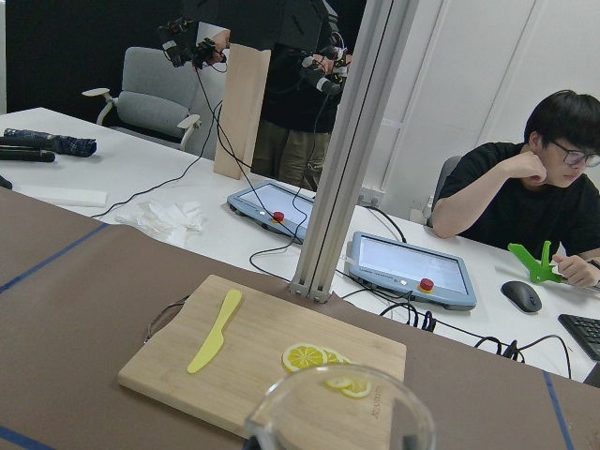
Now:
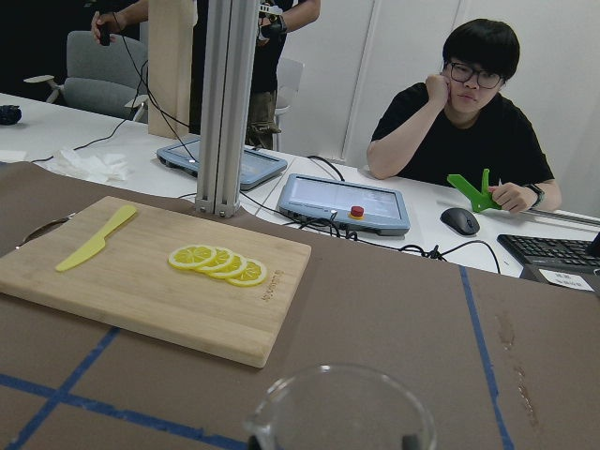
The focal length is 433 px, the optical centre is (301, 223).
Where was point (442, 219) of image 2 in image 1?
[502, 291]
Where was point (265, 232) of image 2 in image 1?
[361, 327]
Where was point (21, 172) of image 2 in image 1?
[124, 237]
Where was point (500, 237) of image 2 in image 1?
[561, 317]
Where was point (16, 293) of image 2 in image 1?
[155, 397]
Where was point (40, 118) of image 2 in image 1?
[113, 150]
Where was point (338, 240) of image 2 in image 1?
[425, 333]
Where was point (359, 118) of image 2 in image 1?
[403, 152]
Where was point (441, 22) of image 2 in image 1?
[495, 66]
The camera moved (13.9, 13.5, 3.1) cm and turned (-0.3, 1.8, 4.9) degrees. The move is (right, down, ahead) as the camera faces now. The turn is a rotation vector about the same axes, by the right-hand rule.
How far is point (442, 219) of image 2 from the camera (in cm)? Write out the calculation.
In image 1: (502, 291)
Lens distortion: small
Corrected for the turn = (502, 291) rotated by (0.3, -1.8, -4.9) degrees = (490, 271)
Parallax in y = 271 - 219 = 52 px
Pixels from centre = 271 - 223 = 48 px
Depth = (focal length × move down - pixels from centre × move ahead) / parallax = (433 × 13.5 - 48 × 3.1) / 52 = (5845.5 - 148.8) / 52 = 5696.7 / 52 = 109.6 cm
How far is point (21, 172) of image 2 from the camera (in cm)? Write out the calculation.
In image 1: (124, 237)
Lens distortion: small
Corrected for the turn = (124, 237) rotated by (0.3, -1.8, -4.9) degrees = (110, 251)
Parallax in x = 110 - 21 = 89 px
Pixels from centre = 110 - 301 = -191 px
Depth = (focal length × move right - pixels from centre × move ahead) / parallax = (433 × 13.9 - (-191) × 3.1) / 89 = (6018.7 - (-592.1)) / 89 = 6610.8 / 89 = 74.3 cm
